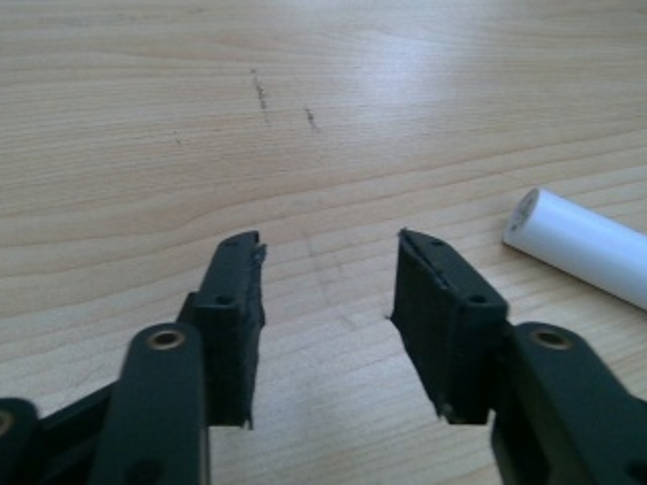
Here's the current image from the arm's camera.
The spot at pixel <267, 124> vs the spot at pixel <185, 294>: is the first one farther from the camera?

Yes

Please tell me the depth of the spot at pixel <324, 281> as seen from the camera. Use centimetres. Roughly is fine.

Roughly 16 centimetres

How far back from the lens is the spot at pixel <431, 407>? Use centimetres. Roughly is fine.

Roughly 15 centimetres

